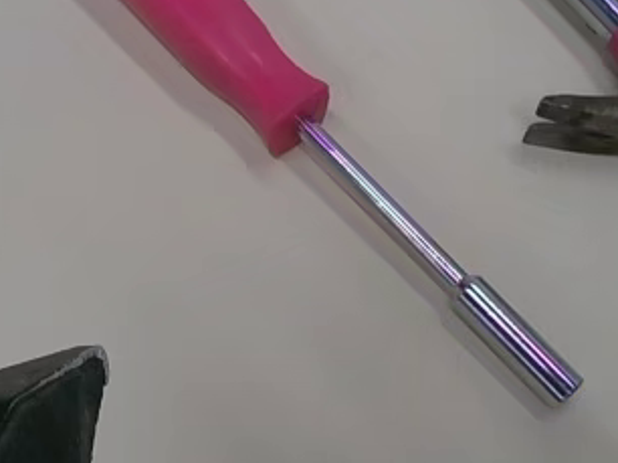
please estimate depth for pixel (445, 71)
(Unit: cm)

About 21.2 cm

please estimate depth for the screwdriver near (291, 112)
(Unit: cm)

About 19.2 cm

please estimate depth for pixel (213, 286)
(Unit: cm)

About 18.6 cm

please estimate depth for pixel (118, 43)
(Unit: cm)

About 21.6 cm

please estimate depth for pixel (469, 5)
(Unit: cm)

About 22.2 cm

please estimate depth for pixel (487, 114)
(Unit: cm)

About 20.7 cm

